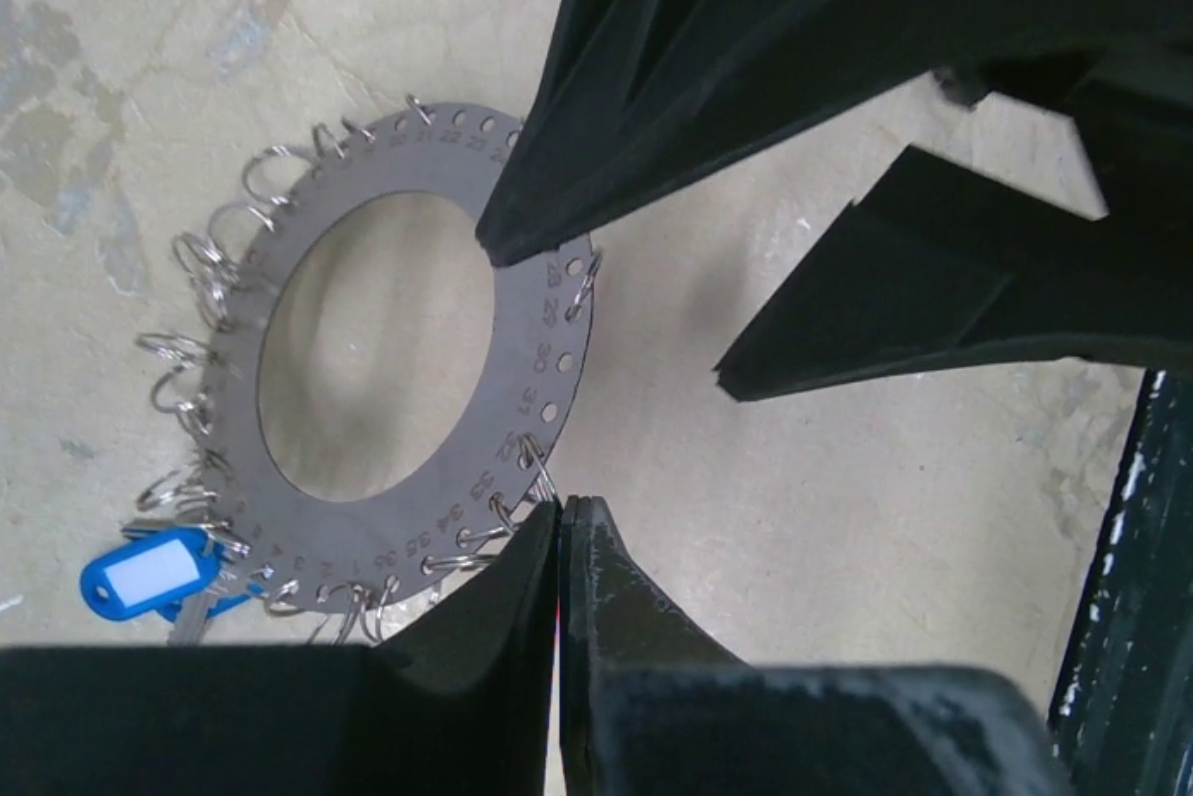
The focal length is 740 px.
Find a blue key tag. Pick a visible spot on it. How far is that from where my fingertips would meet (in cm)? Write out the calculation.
Where the fingertips would meet: pixel (572, 510), depth ≈ 14.8 cm
Blue key tag: pixel (162, 567), depth ≈ 21.4 cm
Ahead = object depth - fingertip depth = 21.4 - 14.8 = 6.6 cm
Right of the fingertips ≈ -12.3 cm
Down from the fingertips ≈ 2.8 cm
Straight-line distance = √(ahead² + right² + down²) = √(6.6² + (-12.3)² + 2.8²) = 14.2 cm
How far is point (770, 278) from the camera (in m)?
0.268
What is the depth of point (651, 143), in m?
0.106
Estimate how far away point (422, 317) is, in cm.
24.9
